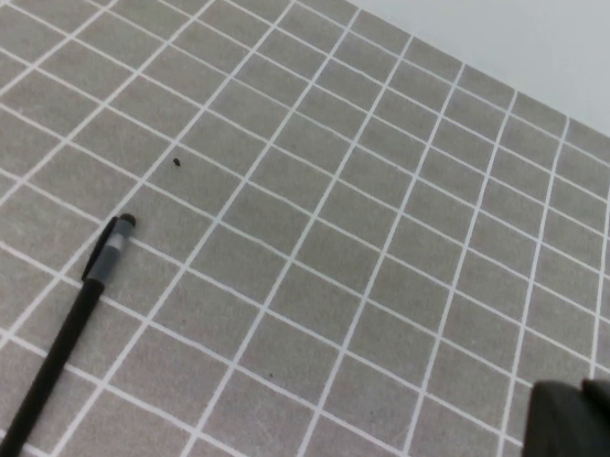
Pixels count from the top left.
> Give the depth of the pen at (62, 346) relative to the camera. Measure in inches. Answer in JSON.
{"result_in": 12.4}
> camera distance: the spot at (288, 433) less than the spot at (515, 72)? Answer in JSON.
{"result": true}
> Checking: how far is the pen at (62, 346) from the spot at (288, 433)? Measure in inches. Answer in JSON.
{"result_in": 4.6}
